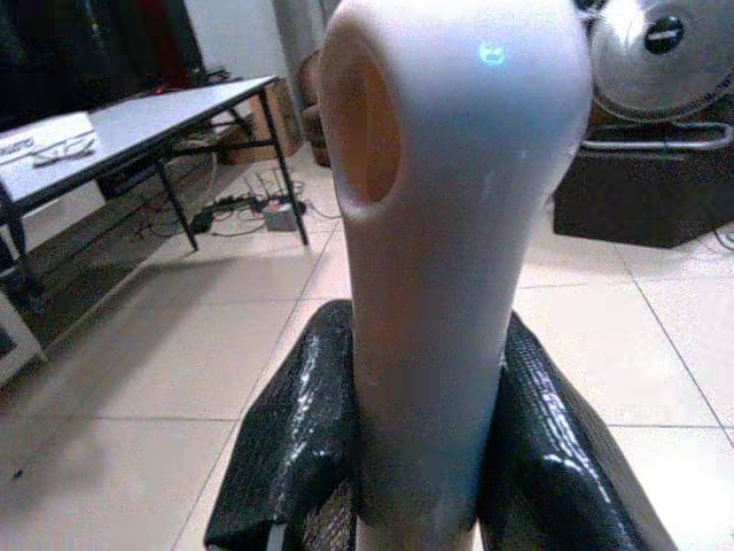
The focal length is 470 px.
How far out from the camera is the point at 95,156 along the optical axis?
3.046ft

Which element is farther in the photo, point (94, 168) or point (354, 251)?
point (94, 168)

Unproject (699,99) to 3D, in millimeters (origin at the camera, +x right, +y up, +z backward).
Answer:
(848, 457, -1191)

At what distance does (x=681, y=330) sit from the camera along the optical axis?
1078mm

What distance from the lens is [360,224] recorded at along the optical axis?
5.7cm

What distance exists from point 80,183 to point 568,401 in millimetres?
992

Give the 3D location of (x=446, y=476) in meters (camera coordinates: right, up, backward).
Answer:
(0.011, -0.028, -0.065)

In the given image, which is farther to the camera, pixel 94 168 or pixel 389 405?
pixel 94 168

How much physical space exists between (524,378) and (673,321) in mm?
1255

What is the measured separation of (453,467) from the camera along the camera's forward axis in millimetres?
64

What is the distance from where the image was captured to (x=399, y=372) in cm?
5.8

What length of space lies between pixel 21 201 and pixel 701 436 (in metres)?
1.28

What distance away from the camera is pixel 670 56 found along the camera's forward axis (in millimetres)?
1160

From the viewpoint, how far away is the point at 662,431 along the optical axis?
2.964 ft

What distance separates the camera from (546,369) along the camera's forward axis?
0.07 metres

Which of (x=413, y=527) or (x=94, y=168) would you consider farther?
(x=94, y=168)

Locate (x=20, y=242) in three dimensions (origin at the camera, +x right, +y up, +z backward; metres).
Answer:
(-0.546, 0.053, -0.721)

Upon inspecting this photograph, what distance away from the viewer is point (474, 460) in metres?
0.07

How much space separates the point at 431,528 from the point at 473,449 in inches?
0.64

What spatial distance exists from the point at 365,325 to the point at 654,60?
144.1 centimetres
